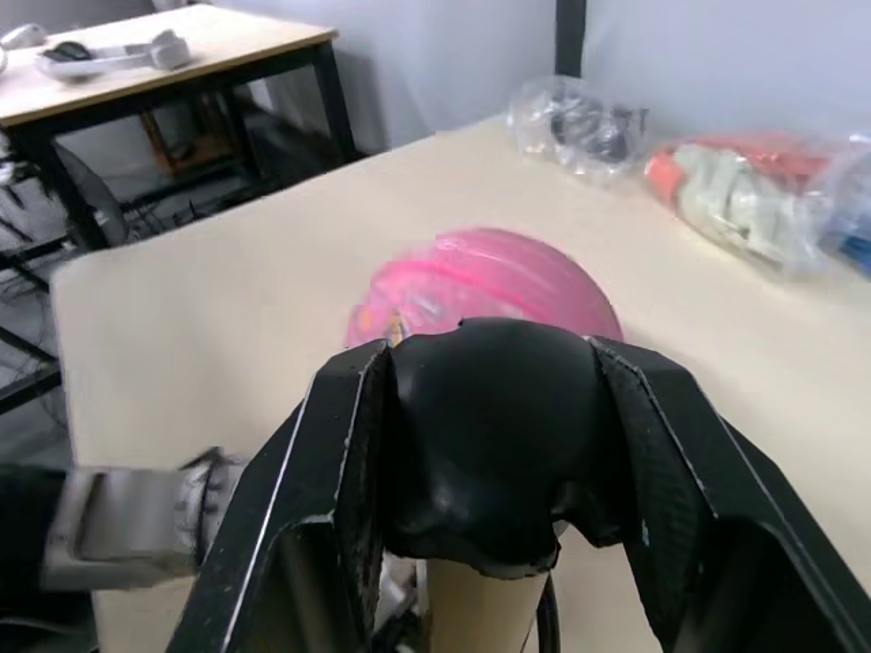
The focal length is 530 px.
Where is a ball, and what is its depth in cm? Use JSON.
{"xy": [477, 279], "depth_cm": 27.9}
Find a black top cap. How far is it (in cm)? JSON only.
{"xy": [482, 434], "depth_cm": 7.4}
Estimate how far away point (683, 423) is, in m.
0.07
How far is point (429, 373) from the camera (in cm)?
8.3
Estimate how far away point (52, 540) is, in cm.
25.8
